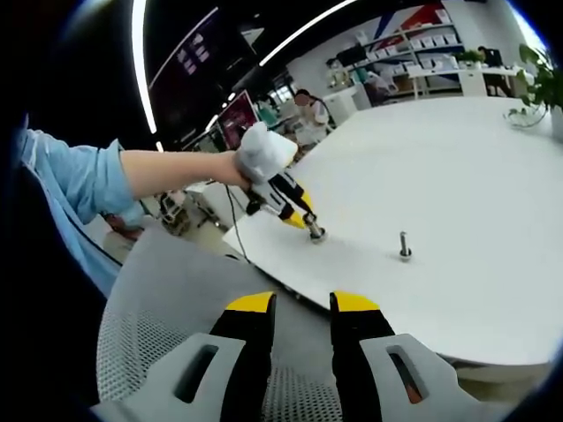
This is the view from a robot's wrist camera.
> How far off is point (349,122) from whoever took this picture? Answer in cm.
99.2 cm
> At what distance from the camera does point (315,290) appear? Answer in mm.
298 mm
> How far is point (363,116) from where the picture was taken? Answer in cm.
96.9 cm
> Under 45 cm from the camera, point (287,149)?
yes
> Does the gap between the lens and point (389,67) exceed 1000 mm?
yes
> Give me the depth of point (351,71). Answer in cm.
306.0 cm
